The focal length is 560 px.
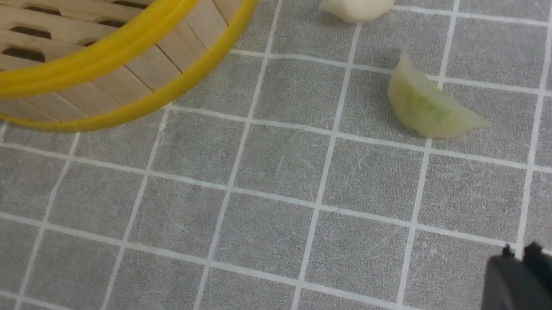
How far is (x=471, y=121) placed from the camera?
274 millimetres

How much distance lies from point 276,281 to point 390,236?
62 millimetres

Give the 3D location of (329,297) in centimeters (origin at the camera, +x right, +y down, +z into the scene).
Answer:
(2.6, 7.1, 27.7)

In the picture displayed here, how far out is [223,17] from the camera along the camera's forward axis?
0.312 meters

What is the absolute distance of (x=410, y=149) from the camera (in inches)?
11.46

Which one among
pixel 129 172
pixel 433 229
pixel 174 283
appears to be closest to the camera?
pixel 433 229

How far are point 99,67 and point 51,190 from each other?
9.2cm

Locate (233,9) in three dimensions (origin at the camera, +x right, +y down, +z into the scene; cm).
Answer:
(-2.4, -8.1, 31.6)

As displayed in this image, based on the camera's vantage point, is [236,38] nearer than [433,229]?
No

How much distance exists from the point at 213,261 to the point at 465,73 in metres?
0.166

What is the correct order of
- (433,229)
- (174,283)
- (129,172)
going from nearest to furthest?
(433,229), (174,283), (129,172)

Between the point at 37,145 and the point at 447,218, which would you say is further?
the point at 37,145

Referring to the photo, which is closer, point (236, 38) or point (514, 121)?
point (514, 121)

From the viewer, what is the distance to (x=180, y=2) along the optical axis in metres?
0.275

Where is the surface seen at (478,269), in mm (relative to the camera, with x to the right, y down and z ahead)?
(96, 55, 266)

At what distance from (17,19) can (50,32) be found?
0.025m

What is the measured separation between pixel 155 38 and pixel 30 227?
0.134m

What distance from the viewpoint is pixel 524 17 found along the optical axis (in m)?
0.299

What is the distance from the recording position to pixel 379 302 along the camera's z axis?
271mm

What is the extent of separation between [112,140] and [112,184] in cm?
2.6

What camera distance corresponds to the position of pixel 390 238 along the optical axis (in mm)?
279

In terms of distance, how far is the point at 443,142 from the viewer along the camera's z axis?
288 millimetres

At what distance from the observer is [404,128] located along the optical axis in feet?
0.968
